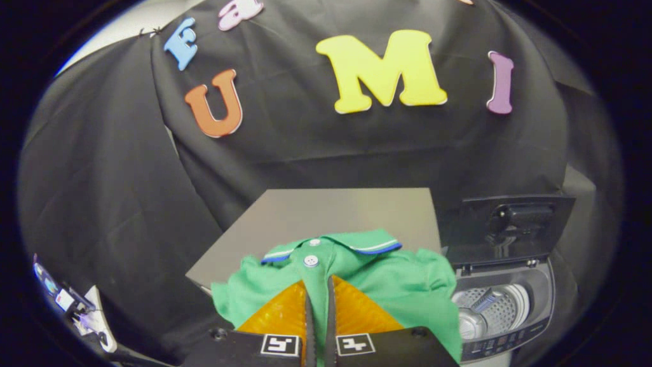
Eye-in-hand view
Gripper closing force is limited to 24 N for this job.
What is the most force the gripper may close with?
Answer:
The gripper's closing force is limited to 24 N.
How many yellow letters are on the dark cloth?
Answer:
There is one yellow letter on the cloth.
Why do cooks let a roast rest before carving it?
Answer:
Resting helps the meat hold on to its juices when it is cut.
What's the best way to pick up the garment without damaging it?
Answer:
Grip a fold of the fabric gently and lift slowly, without pulling on the buttons.
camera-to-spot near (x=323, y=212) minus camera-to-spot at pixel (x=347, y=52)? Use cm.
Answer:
-13 centimeters.
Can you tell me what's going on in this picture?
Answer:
A gripper with orange fingers is at a green collared garment in front of a grey surface, with an open washing machine to the right and colourful letters on a black cloth behind.
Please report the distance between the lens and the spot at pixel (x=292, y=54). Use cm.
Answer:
53 centimeters.
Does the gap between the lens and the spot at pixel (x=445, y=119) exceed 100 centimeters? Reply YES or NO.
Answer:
NO.
